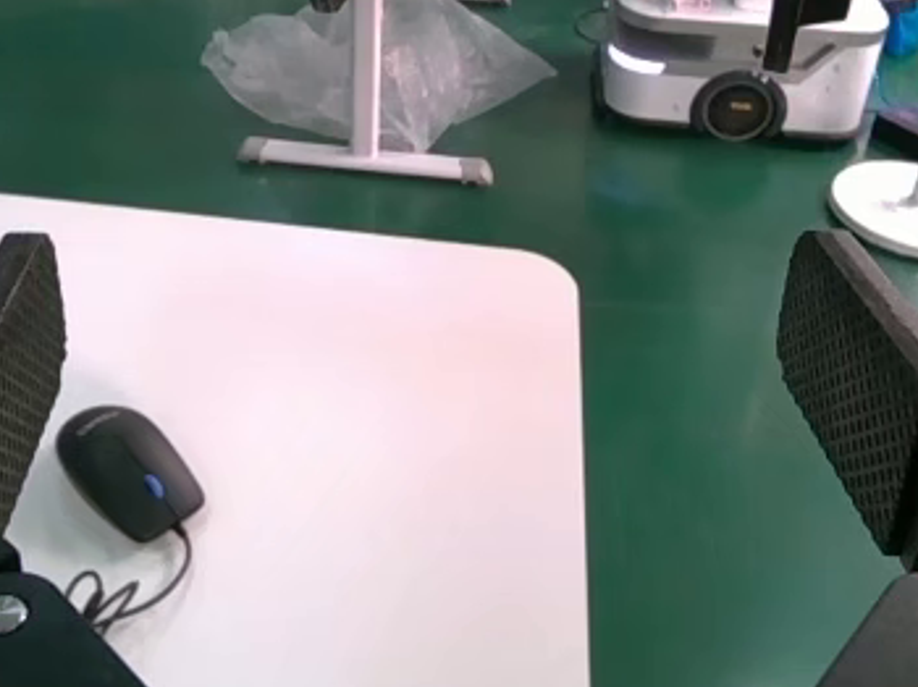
* **physical length of the black mouse:** 7.9 cm
* **the black mouse real width:** 5.2 cm
* **the black mouse z-depth:** 61.1 cm
